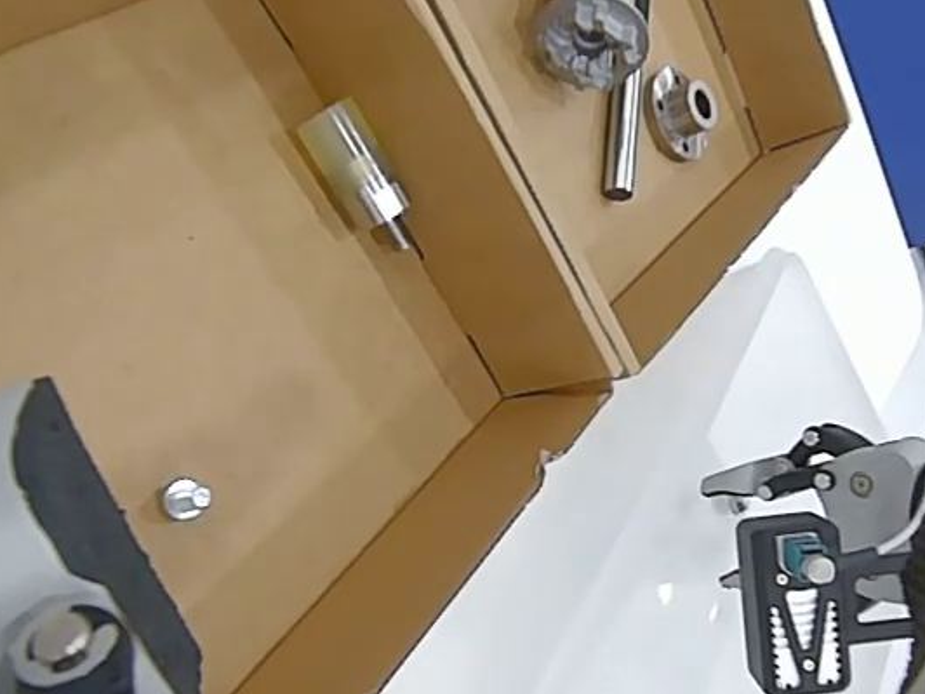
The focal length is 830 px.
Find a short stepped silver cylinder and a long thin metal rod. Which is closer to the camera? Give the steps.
Short stepped silver cylinder: pixel (359, 164), depth ≈ 31.0 cm
Long thin metal rod: pixel (619, 150), depth ≈ 44.8 cm
Comparison: 31.0 < 44.8
Answer: short stepped silver cylinder
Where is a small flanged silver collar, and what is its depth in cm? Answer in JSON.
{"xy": [682, 110], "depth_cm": 49.1}
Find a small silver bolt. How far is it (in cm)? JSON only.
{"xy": [181, 500], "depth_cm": 25.8}
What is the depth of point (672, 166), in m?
0.504
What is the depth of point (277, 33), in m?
0.314
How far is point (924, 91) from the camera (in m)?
0.979
